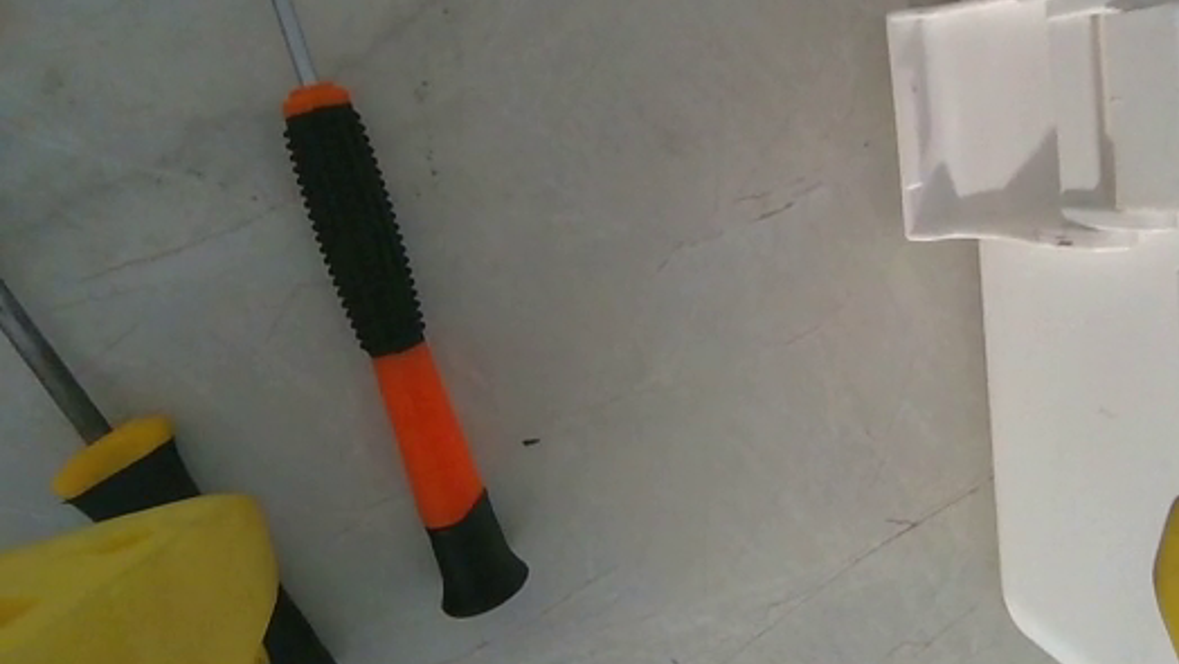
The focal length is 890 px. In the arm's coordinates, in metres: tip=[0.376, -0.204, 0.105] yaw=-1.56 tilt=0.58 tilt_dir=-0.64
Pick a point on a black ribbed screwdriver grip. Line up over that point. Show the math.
Black ribbed screwdriver grip: pixel (331, 156)
Spot straight below the gripper: (552, 395)
Offset right in the image ≈ -0.039 m
Offset up in the image ≈ 0.045 m
Image right, in the arm's axes = (cos(yaw), sin(yaw)) = (cos(-1.56), sin(-1.56)) = (0.011, -1.000)
Image up, in the arm's axes = (-sin(yaw), cos(yaw)) = (1.000, 0.011)
Move = offset right * image right + offset up * image up = -0.039 * (0.011, -1.000) + 0.045 * (1.000, 0.011) = (0.045, 0.039) m
New position = tip + move = (0.376, -0.204) + (0.045, 0.039) = (0.421, -0.165) m
Distance to move = sqrt(0.045^2 + 0.039^2) = 0.060 m
Lined up to begin with (within 0.02 m)? 0.060 >= 0.02, so no
